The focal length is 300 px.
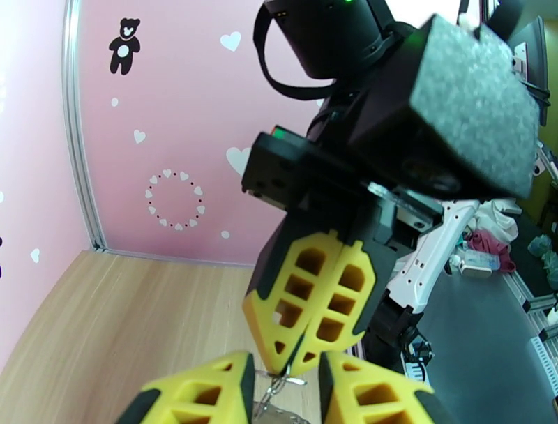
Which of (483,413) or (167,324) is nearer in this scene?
(483,413)

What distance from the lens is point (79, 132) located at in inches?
24.53

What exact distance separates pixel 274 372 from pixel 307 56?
0.155 meters

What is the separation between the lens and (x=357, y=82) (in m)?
0.145

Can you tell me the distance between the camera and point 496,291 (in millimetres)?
615

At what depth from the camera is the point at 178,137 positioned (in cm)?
64.1

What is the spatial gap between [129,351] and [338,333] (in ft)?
1.665

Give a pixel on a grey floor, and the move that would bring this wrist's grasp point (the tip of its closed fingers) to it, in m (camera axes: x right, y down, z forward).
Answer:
[481, 349], offset (0.412, 0.229, 0.371)

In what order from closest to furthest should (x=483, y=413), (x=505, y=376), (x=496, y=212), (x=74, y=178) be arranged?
(x=483, y=413)
(x=505, y=376)
(x=74, y=178)
(x=496, y=212)

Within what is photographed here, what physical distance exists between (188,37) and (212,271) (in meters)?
0.552

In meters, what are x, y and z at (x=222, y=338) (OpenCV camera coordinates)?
(-0.120, 0.225, 0.507)

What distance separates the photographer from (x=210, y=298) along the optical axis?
59.9 centimetres

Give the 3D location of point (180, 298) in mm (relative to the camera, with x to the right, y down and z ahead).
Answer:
(-230, 175, 591)

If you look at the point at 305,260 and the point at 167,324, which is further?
the point at 167,324

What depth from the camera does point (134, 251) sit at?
799 millimetres

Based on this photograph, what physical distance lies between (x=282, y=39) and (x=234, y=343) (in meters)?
0.615

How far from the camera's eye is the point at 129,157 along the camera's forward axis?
2.187 ft

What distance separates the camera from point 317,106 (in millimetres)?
599
